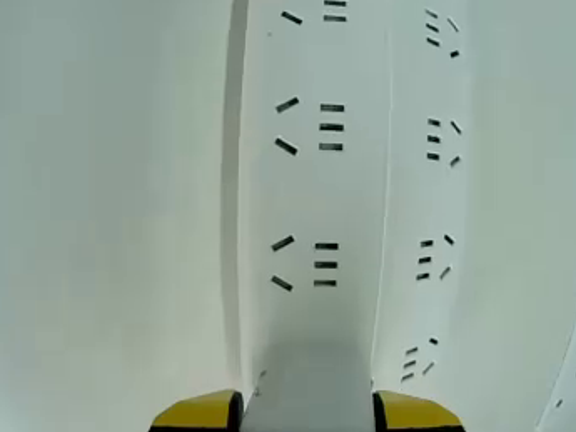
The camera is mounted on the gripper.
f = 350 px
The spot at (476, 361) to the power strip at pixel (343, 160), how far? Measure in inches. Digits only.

6.2

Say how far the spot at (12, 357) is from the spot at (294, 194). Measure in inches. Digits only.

6.0

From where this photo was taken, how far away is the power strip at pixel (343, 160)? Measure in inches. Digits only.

4.4

